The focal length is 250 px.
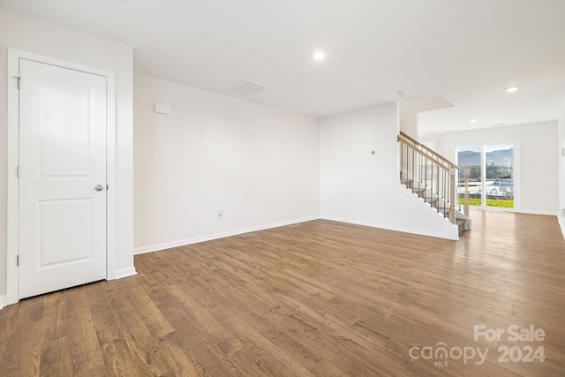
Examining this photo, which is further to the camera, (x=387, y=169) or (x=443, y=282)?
(x=387, y=169)

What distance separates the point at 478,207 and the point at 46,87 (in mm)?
10604

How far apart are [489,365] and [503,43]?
10.4 ft

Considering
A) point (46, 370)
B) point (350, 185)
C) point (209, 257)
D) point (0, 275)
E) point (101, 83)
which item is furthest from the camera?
point (350, 185)

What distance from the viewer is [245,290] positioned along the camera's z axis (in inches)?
95.3

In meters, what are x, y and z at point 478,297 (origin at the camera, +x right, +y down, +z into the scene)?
(1.77, 0.99, 2.23)

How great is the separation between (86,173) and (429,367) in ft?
10.9

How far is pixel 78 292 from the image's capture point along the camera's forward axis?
240cm

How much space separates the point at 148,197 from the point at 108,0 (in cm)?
239

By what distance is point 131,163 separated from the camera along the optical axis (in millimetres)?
2807

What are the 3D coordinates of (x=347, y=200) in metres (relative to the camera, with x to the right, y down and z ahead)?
(1.55, 0.29, 5.87)

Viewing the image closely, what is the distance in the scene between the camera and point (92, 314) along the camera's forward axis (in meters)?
2.01

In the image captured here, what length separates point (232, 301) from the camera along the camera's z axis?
2.21 metres

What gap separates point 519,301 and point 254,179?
4.07 metres

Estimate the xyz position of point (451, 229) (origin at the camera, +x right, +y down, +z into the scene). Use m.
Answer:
(2.96, 0.71, 4.32)

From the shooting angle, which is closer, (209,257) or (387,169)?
(209,257)

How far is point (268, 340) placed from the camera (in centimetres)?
168

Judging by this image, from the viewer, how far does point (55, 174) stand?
2.40 m

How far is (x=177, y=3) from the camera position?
2139mm

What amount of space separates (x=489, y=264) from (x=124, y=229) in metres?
4.40

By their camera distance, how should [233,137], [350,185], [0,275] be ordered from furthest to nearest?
1. [350,185]
2. [233,137]
3. [0,275]

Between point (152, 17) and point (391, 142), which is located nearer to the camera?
point (152, 17)

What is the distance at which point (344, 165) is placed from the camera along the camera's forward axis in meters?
5.89
